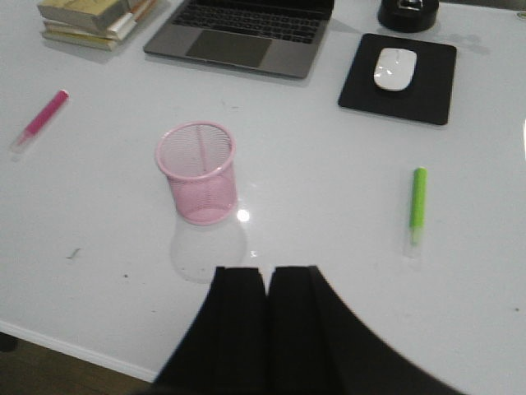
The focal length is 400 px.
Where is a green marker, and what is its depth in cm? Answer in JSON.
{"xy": [421, 173], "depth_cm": 52.4}
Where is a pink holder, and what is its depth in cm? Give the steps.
Pixel: (194, 154)
Edge pixels: (194, 122), (197, 224)
Size in pixels = √((197 - 194)² + (224 - 122)²) = 102 px
True size ≈ 12.4 cm
Distance = focal length · true size / size in pixels = 400 · 12.4 / 102 = 48.6 cm
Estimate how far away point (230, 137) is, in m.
0.461
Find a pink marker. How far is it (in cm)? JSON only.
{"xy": [22, 141], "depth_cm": 60.5}
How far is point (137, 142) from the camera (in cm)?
59.9
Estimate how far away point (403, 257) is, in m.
0.470
